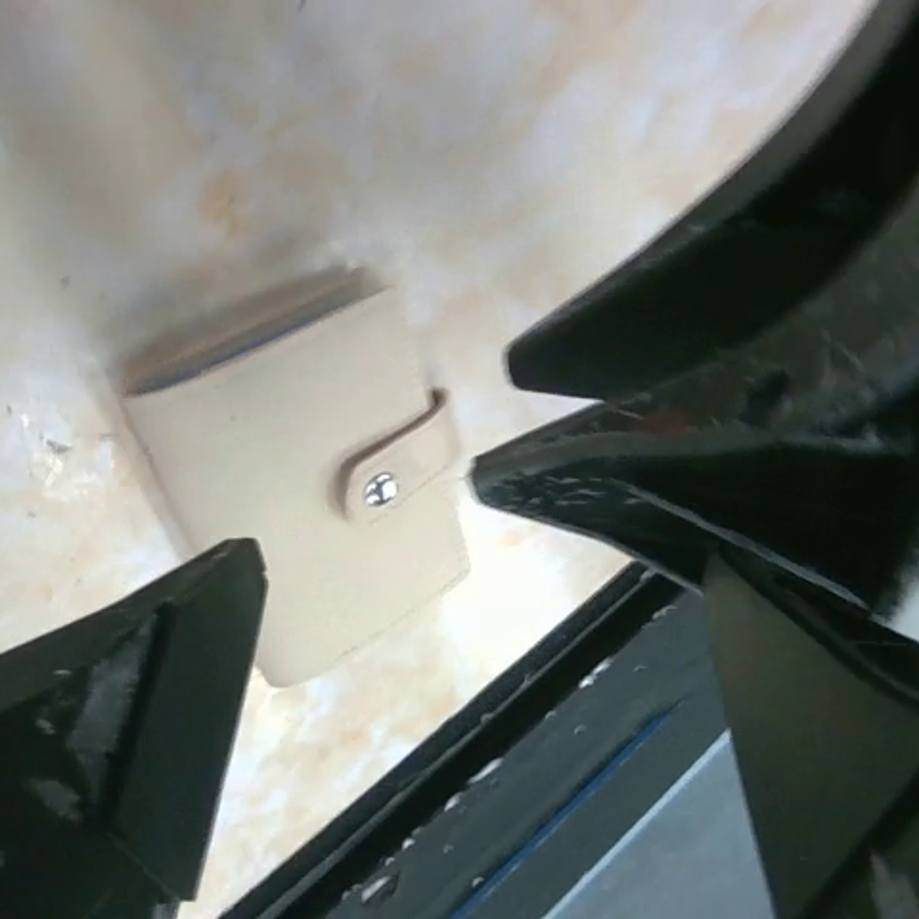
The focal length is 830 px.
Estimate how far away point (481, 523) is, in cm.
29.8
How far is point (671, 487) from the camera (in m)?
0.144
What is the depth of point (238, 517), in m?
0.223
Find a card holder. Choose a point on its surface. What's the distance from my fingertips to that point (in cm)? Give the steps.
Where the fingertips would meet: pixel (476, 567), depth ≈ 14.9 cm
Card holder: pixel (291, 422), depth ≈ 22.1 cm
Forward = object depth − fingertip depth = 22.1 − 14.9 = 7.2 cm
Right of the fingertips ≈ -4.9 cm
Down from the fingertips ≈ -2.9 cm
Total distance = √(forward² + right² + down²) = √(7.2² + (-4.9)² + (-2.9)²) = 9.2 cm
